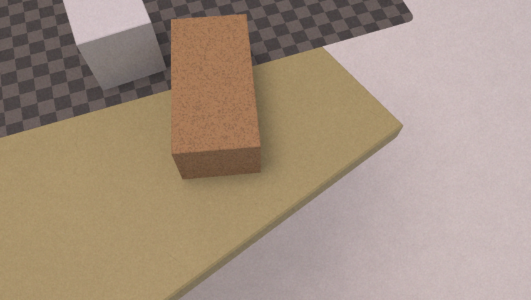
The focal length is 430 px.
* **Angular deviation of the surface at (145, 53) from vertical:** 0 deg
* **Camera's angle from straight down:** 26 deg
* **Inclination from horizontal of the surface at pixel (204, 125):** 0 deg
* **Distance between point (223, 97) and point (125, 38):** 11.3 centimetres
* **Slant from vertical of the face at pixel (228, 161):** 0 deg
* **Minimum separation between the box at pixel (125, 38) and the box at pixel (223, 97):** 1.5 centimetres
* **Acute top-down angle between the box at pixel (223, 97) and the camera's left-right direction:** 84 deg
